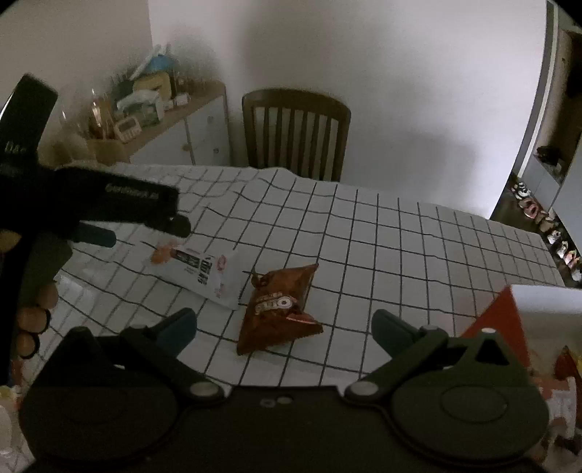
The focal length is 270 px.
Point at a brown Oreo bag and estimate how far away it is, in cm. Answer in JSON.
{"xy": [275, 319], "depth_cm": 25.0}
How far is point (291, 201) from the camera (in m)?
0.44
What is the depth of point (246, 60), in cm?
86.7
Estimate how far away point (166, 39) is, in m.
0.82
